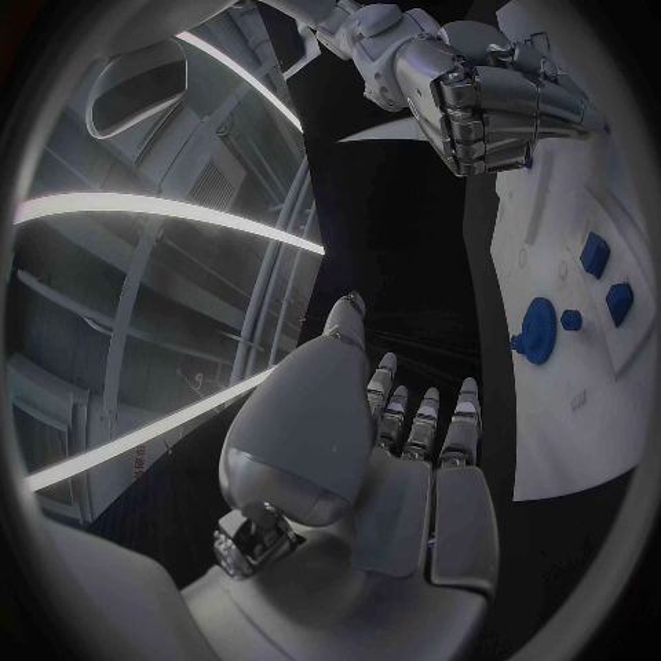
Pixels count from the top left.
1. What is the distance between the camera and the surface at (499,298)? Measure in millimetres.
~222 millimetres.
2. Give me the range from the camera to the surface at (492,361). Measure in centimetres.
~23 centimetres.
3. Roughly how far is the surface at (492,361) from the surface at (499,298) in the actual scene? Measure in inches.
~3 inches.
